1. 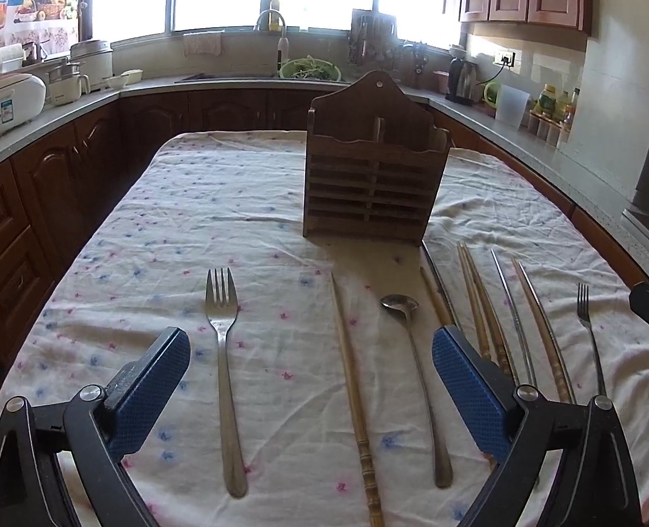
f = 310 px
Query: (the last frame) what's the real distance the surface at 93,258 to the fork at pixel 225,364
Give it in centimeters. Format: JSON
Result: {"result_cm": 20.6}
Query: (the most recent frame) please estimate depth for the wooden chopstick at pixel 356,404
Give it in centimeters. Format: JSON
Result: {"result_cm": 19.9}
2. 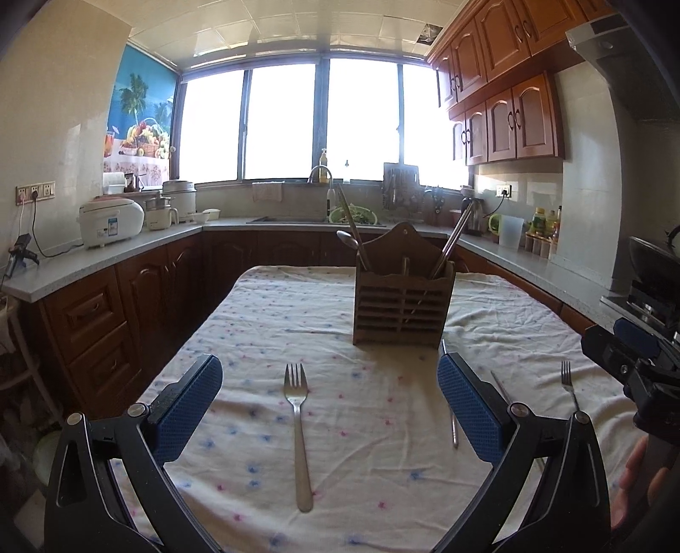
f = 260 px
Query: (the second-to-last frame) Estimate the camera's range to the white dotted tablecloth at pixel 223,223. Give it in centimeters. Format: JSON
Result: {"result_cm": 35.0}
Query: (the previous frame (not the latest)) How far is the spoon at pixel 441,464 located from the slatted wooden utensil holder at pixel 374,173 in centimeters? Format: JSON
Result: {"result_cm": 26.4}
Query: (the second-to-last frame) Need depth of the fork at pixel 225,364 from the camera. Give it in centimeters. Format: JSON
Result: {"result_cm": 20.9}
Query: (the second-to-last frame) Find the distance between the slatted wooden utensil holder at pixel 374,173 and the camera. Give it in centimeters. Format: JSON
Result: {"result_cm": 30.0}
